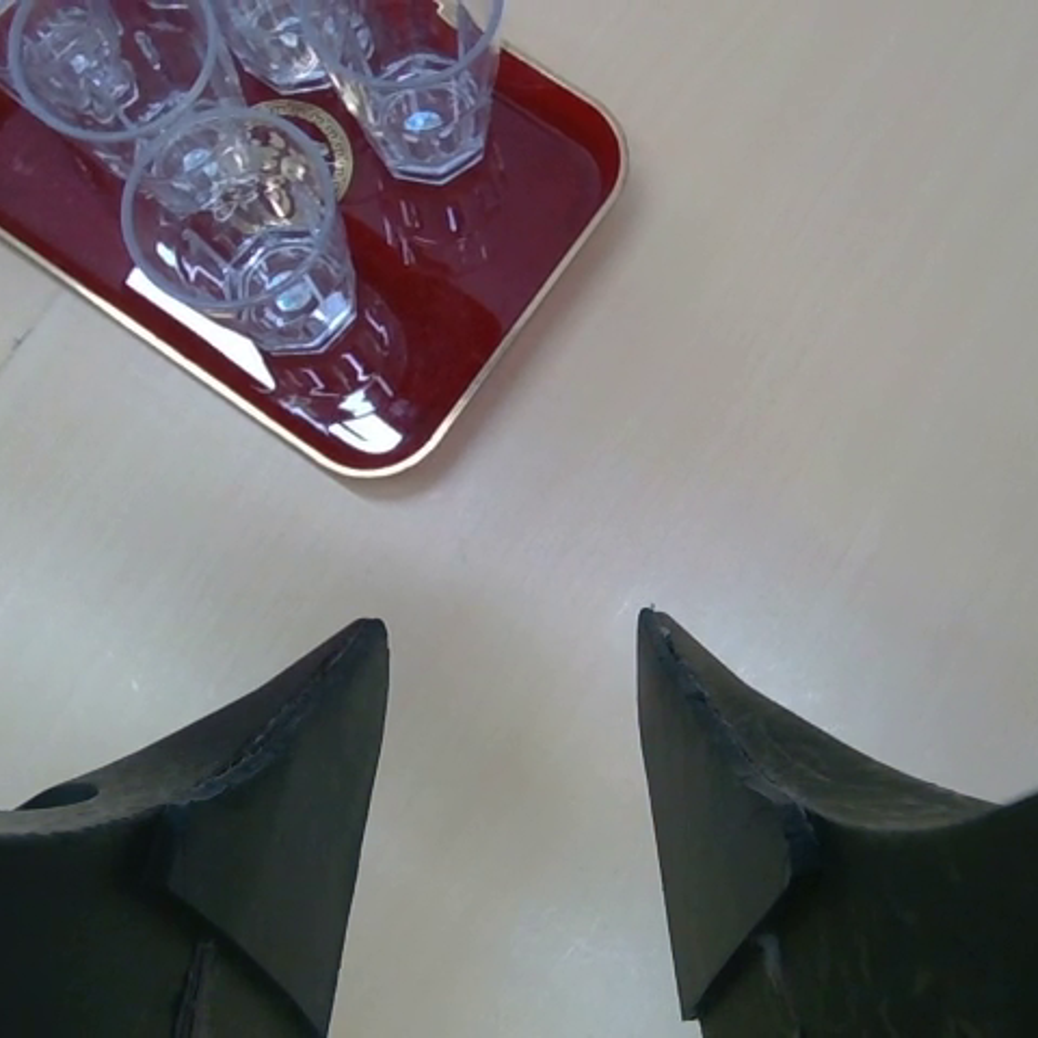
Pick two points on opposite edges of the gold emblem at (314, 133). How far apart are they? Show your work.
Actual span ≈ 3.9 cm
Edges: (284, 100), (351, 172)
Span in pixels = √((351 − 284)² + (172 − 100)²) = 98 px
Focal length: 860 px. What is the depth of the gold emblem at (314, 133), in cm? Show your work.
Depth = focal length × actual span / span in pixels = 860 × 3.9 / 98 = 34.2 cm
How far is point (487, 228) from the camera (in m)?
0.32
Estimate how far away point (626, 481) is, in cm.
31.5
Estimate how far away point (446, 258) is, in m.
0.32
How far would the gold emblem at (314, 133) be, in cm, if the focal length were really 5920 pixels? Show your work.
Depth = focal length × actual span / span in pixels = 5920 × 3.9 / 98 = 235.6 cm
